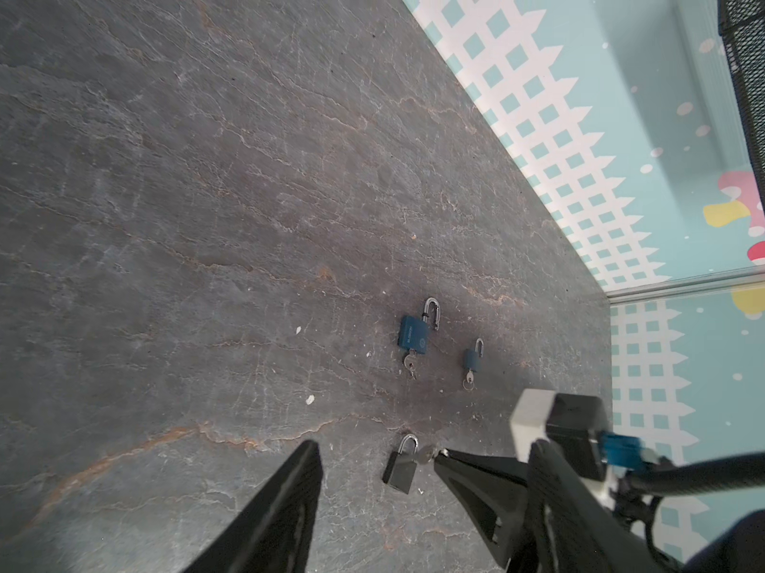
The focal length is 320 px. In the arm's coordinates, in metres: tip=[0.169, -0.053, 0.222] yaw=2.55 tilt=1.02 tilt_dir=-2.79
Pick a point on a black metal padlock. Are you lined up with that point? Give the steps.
Black metal padlock: pixel (398, 471)
Going straight down, the gripper lands at: (221, 414)
Error right in the image ≈ 0.165 m
Error up in the image ≈ -0.061 m
Image right, in the arm's axes = (cos(yaw), sin(yaw)) = (cos(2.55), sin(2.55)) = (-0.830, 0.558)
Image up, in the arm's axes = (-sin(yaw), cos(yaw)) = (-0.558, -0.830)
Move = error right × image right + error up × image up = 0.165 × (-0.830, 0.558) + (-0.061) × (-0.558, -0.830) = (-0.103, 0.143) m
Target = tip + move = (0.169, -0.053) + (-0.103, 0.143) = (0.066, 0.090) m
Distance to move = √((-0.103)² + 0.143²) = 0.176 m
Lined up (within 0.02 m)? 0.176 ≥ 0.02, so no
